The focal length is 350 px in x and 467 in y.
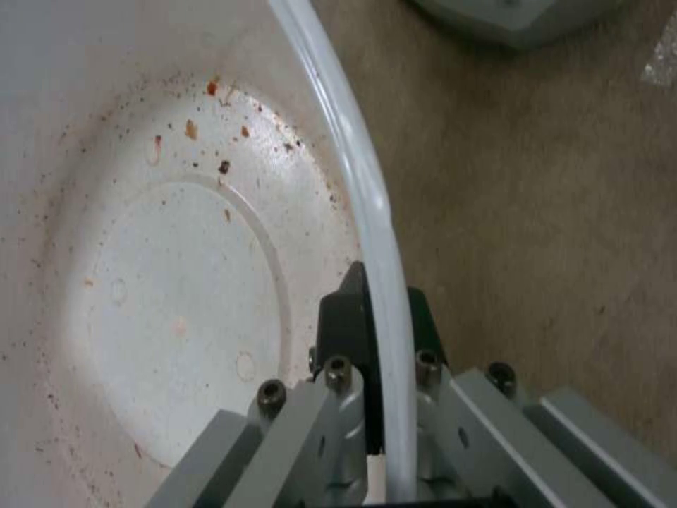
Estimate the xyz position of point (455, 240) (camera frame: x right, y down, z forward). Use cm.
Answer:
(23.6, -2.3, 70.1)

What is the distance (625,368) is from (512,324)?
180 mm

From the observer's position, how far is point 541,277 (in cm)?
64.0

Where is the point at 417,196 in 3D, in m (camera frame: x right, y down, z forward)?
(0.165, -0.094, 0.724)

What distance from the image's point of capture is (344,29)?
74.9cm

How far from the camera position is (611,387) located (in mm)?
587

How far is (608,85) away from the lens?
23.00 inches

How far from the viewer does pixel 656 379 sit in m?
0.573

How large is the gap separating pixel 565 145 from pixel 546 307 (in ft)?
0.734

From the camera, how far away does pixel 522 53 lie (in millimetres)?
640

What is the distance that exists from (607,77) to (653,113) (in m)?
0.081

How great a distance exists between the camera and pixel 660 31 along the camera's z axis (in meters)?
0.552

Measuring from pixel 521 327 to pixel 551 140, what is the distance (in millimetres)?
266

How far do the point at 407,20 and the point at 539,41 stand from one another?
0.253 m

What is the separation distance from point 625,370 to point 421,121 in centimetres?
49.4

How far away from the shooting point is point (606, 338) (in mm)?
592

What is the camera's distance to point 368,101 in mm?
748

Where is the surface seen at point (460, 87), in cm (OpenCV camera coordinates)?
(24.1, -25.2, 68.0)
